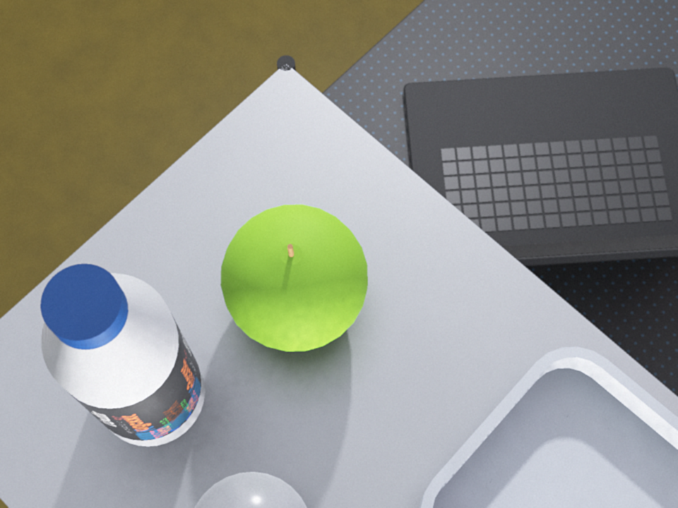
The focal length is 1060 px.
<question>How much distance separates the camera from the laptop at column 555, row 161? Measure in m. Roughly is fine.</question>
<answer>1.3 metres</answer>
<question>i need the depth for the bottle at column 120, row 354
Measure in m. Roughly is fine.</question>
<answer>0.4 metres</answer>
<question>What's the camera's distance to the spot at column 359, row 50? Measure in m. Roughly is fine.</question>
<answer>2.1 metres</answer>
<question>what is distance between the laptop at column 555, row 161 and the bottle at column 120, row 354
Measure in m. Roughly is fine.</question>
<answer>0.9 metres</answer>
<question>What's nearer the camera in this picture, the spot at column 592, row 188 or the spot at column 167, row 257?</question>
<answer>the spot at column 167, row 257</answer>
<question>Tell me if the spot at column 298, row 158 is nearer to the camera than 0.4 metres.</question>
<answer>no</answer>
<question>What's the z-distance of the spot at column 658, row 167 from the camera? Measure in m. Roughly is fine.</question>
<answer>1.3 metres</answer>
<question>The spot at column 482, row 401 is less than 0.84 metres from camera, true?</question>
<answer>yes</answer>
